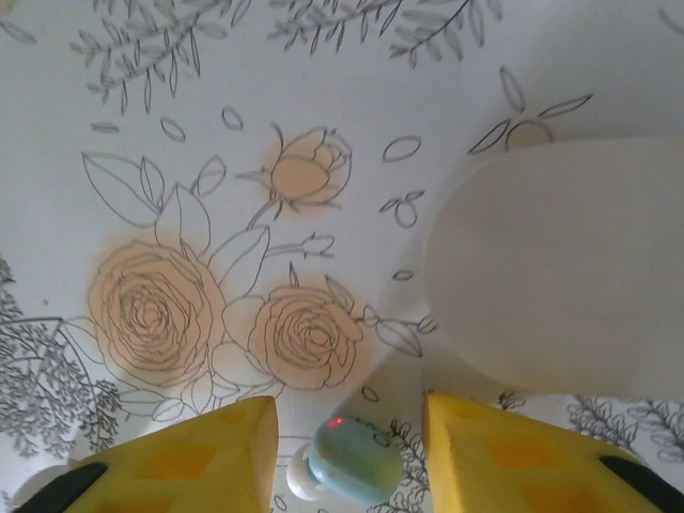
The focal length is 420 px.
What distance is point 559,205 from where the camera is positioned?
0.061m

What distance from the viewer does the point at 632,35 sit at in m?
0.078

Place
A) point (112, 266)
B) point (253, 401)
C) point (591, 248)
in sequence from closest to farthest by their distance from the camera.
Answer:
point (591, 248) → point (253, 401) → point (112, 266)

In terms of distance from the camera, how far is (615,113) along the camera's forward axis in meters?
0.080

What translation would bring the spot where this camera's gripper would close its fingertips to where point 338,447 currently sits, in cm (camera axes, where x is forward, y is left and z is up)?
(-0.3, 0.3, -0.6)

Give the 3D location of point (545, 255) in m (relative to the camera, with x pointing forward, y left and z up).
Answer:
(0.062, -0.030, 0.000)

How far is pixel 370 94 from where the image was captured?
8.9 cm

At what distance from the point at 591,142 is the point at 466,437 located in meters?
0.051

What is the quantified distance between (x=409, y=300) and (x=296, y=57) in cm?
5.9

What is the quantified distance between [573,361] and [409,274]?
0.124 ft

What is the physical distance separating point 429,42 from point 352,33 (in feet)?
0.054

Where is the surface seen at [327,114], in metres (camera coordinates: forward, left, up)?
(0.092, 0.004, 0.031)

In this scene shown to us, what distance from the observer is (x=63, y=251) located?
111mm

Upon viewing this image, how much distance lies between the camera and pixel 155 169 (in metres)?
0.102

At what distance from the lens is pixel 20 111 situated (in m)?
0.108

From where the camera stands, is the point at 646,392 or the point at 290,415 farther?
the point at 290,415

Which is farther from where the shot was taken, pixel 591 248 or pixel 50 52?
pixel 50 52

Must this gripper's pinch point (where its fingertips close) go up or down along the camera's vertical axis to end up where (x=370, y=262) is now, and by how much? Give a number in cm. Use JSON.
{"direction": "up", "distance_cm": 3.4}

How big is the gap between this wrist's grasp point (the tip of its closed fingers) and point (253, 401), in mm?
22

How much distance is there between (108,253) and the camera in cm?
10.9

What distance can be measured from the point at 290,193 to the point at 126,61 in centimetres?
5.2

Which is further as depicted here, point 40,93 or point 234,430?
point 40,93

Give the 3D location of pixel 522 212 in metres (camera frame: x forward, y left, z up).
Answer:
(0.062, -0.027, 0.007)

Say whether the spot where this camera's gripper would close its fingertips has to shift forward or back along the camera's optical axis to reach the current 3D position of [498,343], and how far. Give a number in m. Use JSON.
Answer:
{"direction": "back", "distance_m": 0.026}

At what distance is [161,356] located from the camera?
110mm

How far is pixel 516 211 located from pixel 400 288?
0.121 ft

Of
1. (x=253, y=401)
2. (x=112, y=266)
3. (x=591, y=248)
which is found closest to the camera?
(x=591, y=248)
